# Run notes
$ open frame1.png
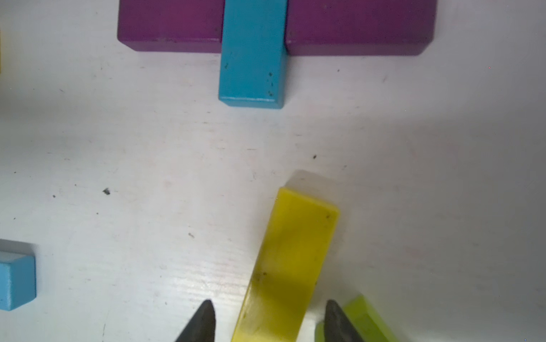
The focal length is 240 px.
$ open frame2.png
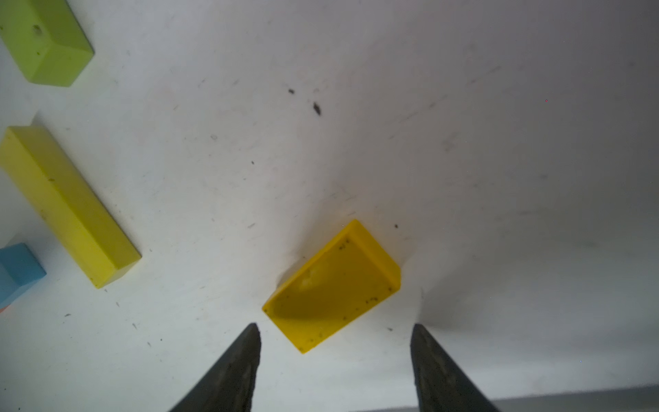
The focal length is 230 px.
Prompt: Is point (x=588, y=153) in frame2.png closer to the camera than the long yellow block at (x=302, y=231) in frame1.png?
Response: Yes

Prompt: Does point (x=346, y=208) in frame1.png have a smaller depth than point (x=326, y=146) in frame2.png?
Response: No

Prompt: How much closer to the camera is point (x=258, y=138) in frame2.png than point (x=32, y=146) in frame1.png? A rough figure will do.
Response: 5cm

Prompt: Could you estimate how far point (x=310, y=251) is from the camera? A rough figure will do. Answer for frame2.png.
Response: 11cm

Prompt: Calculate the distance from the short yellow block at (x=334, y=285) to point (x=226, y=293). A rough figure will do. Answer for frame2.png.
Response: 7cm

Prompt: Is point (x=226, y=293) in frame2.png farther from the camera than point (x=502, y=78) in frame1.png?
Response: Yes

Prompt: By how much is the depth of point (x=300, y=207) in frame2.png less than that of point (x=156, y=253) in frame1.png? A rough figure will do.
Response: 4cm

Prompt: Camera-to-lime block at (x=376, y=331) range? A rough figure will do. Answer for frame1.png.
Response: 10cm

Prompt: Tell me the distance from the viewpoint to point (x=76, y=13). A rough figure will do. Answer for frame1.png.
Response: 14cm

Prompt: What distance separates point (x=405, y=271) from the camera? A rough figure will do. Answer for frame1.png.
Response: 11cm

